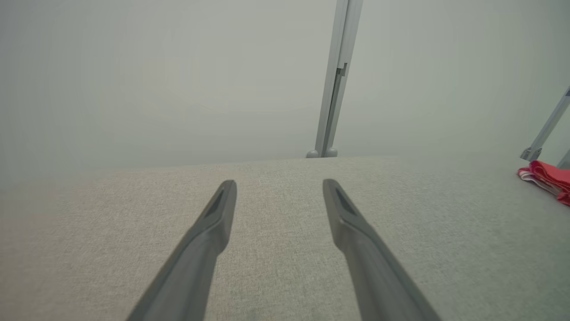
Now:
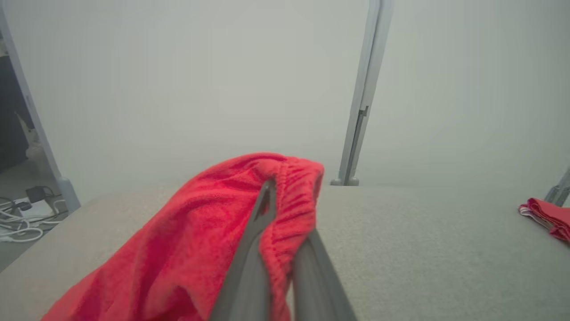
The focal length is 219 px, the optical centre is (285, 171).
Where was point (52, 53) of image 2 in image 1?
out of view
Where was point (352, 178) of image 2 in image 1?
[330, 149]
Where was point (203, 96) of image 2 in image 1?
[138, 50]
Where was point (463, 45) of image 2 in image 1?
out of view
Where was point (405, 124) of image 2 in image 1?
[387, 85]
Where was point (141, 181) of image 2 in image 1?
[73, 167]
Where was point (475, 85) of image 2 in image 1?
[462, 39]
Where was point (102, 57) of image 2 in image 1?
out of view
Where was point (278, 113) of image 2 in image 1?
[239, 73]
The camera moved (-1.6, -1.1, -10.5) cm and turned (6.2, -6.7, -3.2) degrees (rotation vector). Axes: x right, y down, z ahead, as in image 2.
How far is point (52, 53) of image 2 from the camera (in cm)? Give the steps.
Match in image 1: out of view, so can't triangulate
Estimated depth ≈ 55.5 cm
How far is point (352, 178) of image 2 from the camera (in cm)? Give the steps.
Match in image 1: (330, 149)
Lens distortion: small
Corrected for the turn = (330, 149) rotated by (-6.2, 6.7, 3.2) degrees = (358, 176)
Shift in x = 358 - 352 = 6 px, too small to triangulate
Estimated depth ≈ 83.0 cm
